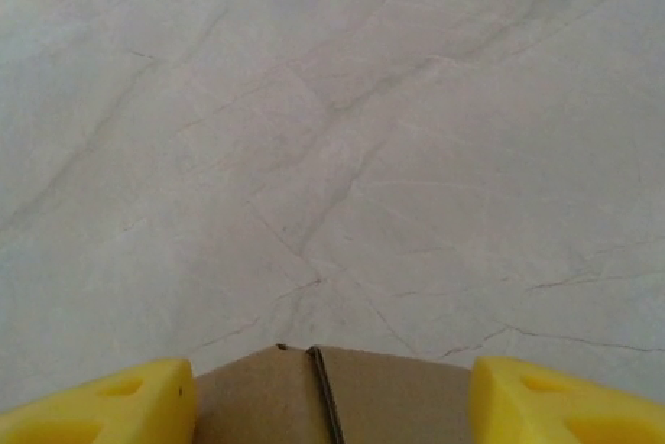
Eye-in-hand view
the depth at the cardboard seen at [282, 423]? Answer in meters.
0.094 m
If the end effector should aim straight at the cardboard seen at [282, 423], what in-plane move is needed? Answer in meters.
0.008 m to the left, 0.007 m down
